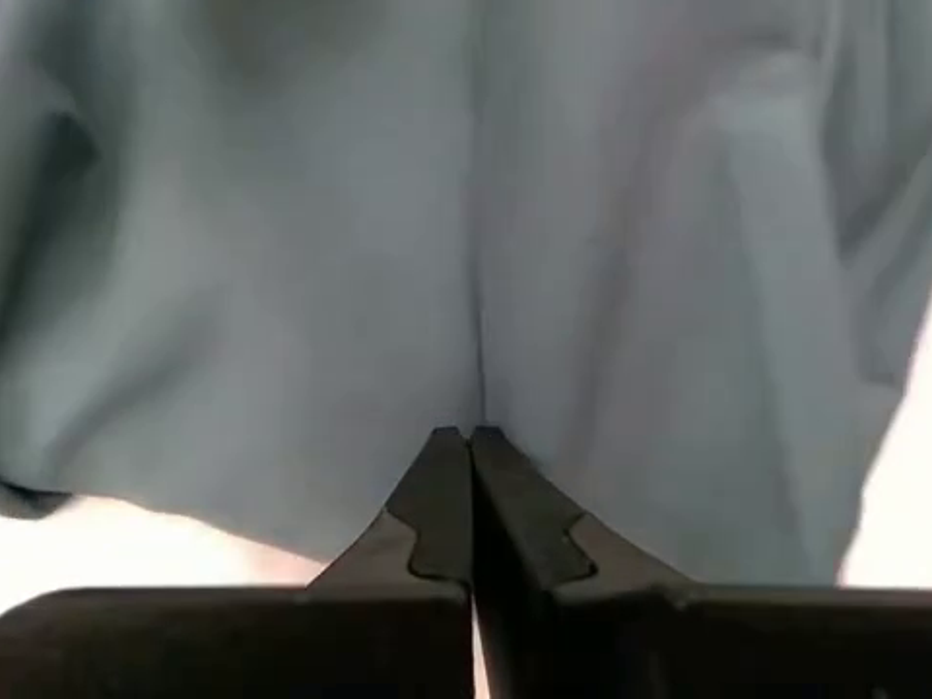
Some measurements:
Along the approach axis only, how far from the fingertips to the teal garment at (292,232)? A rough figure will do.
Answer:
0.03 m in the pointing direction.
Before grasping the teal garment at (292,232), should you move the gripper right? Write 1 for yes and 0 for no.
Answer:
0
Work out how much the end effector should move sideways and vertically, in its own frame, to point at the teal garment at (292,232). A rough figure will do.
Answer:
Go 0.03 m left and 0.03 m up.
